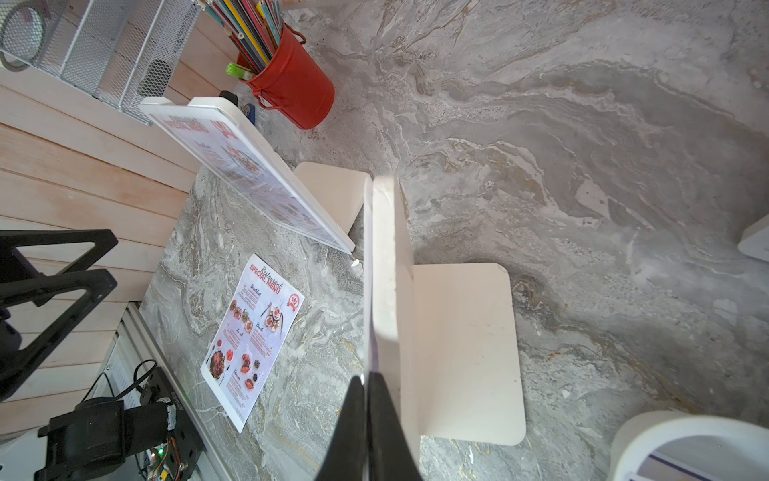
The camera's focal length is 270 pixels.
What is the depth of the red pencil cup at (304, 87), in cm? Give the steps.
Actual size ≈ 10.8 cm
Opposite edges: (270, 62), (331, 107)
Size in the image = √((331 - 270)² + (107 - 62)²) = 76 px
Distance from the camera = focal length × actual size / size in the image = 270 × 10.8 / 76 = 38.4 cm
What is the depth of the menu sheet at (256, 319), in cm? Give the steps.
Actual size ≈ 21.3 cm
Opposite edges: (219, 400), (278, 274)
Size in the image = √((278 - 219)² + (400 - 274)²) = 139 px
Distance from the camera = focal length × actual size / size in the image = 270 × 21.3 / 139 = 41.4 cm
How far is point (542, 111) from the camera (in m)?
0.282
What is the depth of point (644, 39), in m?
0.251
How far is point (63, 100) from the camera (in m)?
0.465
